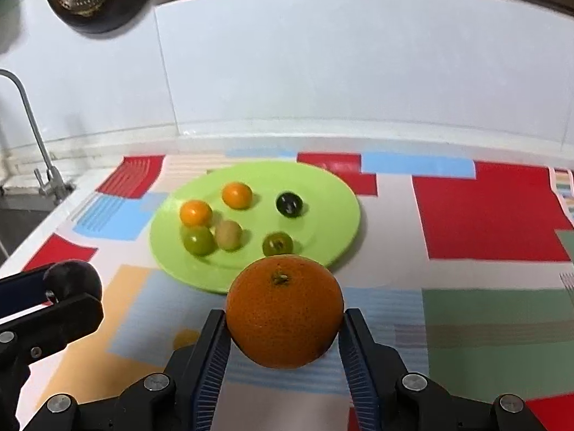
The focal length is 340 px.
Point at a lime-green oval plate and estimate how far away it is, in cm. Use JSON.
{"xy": [323, 232], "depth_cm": 32.7}
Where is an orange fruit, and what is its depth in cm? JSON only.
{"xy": [283, 311], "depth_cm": 9.9}
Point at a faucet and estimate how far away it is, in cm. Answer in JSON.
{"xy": [54, 187], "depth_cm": 47.5}
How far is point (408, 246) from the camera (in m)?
0.315
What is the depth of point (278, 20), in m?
0.364
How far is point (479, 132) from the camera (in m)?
0.395
